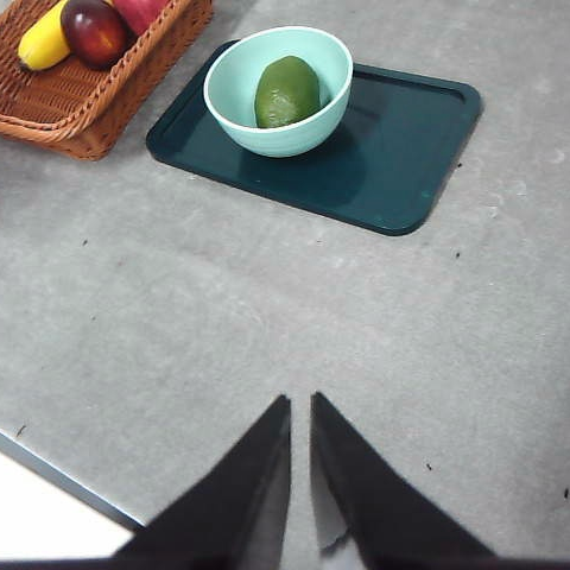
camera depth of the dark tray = 43.7 cm.
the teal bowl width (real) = 11.4 cm.
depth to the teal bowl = 45.6 cm.
